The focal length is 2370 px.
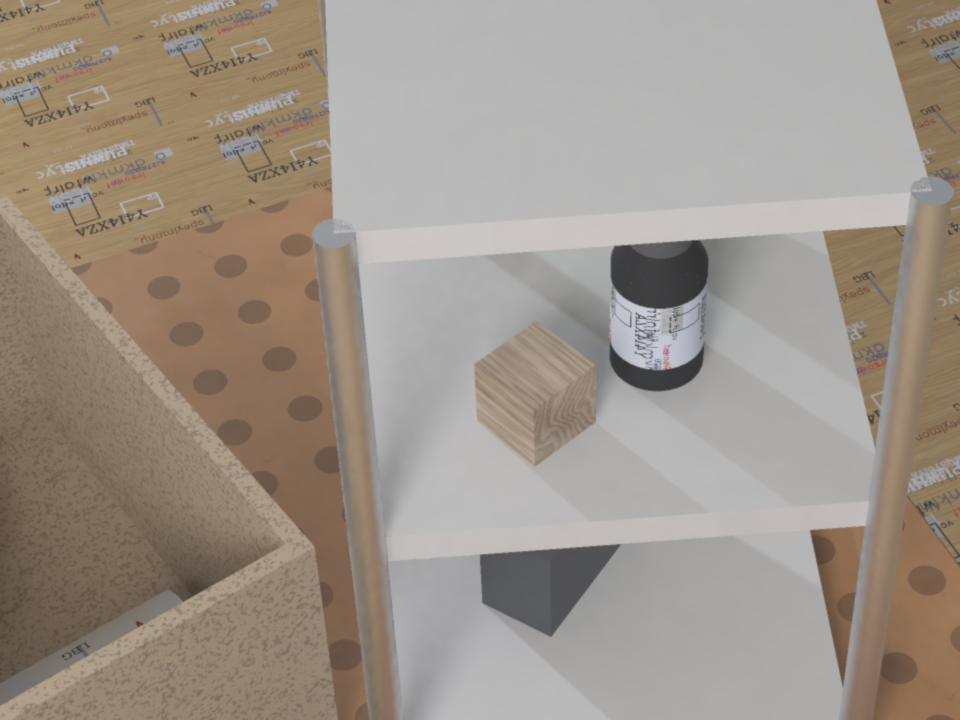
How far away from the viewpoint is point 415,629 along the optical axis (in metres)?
1.25

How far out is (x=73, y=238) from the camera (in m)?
2.58

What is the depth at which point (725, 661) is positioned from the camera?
4.029 ft

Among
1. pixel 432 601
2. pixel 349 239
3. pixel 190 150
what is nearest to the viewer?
pixel 349 239

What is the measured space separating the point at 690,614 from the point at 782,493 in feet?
0.67

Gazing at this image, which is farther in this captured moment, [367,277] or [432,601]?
[432,601]

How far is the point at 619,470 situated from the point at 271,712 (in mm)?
220

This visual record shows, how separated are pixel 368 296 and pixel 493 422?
0.361 feet

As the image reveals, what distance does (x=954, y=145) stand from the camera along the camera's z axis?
263.5 centimetres

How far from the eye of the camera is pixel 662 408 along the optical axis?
109.8 centimetres

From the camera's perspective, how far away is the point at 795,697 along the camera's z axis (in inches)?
47.68

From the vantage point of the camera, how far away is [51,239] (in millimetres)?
2580

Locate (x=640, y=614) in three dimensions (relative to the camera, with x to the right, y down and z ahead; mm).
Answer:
(85, 134, 1250)

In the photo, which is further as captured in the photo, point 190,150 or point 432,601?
point 190,150

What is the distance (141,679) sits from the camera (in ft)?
3.52

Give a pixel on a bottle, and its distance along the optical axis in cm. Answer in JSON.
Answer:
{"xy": [658, 313], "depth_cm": 106.8}

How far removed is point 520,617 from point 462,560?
0.172 feet

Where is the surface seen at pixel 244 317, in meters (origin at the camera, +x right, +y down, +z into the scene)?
(-0.142, -0.026, 1.434)
